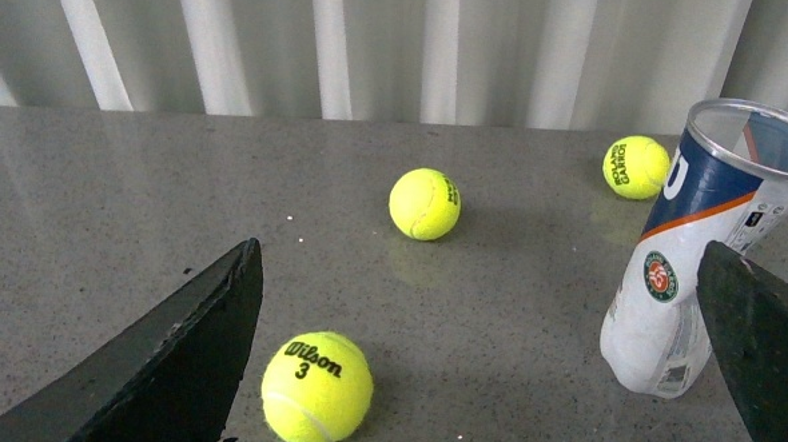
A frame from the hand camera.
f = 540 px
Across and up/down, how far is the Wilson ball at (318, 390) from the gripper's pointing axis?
In the gripper's own frame, pointing the fingers straight at the Wilson ball at (318, 390) calls for a shift of 7.2 cm left and 20.8 cm down.

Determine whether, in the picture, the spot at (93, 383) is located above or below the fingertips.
The spot at (93, 383) appears below the fingertips in the picture.

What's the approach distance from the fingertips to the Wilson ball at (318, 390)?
12.2 cm.

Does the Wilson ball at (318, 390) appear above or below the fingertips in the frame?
In the frame, the Wilson ball at (318, 390) is below the fingertips.

